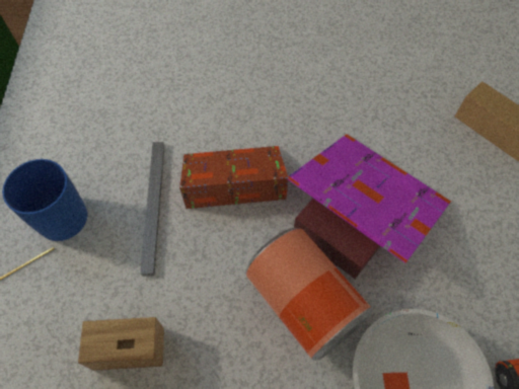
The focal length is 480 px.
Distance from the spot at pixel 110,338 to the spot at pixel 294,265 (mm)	182
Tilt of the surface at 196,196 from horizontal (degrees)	90
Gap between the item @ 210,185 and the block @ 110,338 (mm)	136
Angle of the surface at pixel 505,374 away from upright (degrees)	3
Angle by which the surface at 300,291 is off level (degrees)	22
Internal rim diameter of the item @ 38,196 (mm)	60
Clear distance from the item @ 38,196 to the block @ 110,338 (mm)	110
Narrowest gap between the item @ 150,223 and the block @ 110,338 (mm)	56
